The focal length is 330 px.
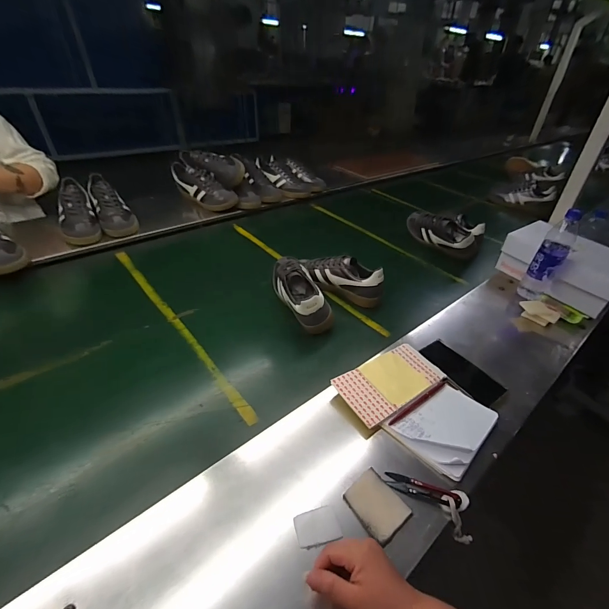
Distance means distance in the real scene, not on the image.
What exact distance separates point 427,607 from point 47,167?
1.35 metres

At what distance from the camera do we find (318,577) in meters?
0.31

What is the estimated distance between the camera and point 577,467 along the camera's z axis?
124.4cm

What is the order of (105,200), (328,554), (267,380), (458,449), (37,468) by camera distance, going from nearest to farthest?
1. (328,554)
2. (458,449)
3. (37,468)
4. (105,200)
5. (267,380)

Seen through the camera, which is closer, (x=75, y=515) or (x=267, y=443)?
(x=75, y=515)

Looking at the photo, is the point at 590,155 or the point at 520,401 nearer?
the point at 520,401

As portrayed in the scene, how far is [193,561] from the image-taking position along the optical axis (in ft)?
2.90

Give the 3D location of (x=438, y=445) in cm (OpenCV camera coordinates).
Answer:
(20.3, 20.9, 45.5)

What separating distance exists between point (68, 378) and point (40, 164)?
686mm

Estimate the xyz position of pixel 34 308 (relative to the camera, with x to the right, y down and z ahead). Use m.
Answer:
(-0.738, 0.014, 0.989)

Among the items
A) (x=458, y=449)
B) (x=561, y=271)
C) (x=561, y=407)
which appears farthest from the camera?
(x=561, y=407)

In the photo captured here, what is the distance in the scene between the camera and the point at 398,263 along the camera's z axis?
1037 millimetres

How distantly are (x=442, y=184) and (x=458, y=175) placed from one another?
9.1 cm

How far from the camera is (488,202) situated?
1423 mm

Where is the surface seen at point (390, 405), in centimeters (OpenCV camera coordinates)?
(14.6, 16.6, 51.7)

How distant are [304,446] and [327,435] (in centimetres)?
8.4

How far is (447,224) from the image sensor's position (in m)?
0.98

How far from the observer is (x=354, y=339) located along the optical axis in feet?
3.48

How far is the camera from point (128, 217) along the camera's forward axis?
1.02 m

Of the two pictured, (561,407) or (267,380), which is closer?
(267,380)

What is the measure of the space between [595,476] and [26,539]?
1.84 m

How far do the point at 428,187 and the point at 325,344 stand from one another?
3.238 ft

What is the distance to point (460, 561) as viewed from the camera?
2.841ft
